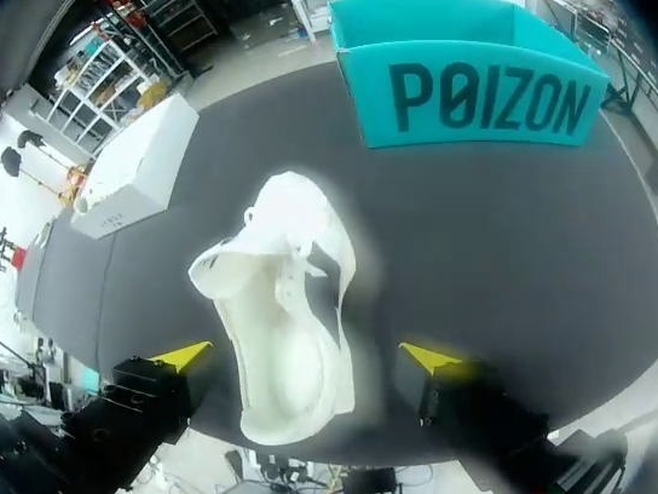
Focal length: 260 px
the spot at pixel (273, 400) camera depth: 17.8 cm
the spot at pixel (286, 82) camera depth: 47.9 cm
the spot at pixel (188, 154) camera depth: 47.8 cm
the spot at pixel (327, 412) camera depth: 16.9 cm
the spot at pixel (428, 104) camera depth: 25.9 cm
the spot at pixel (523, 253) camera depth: 23.4 cm
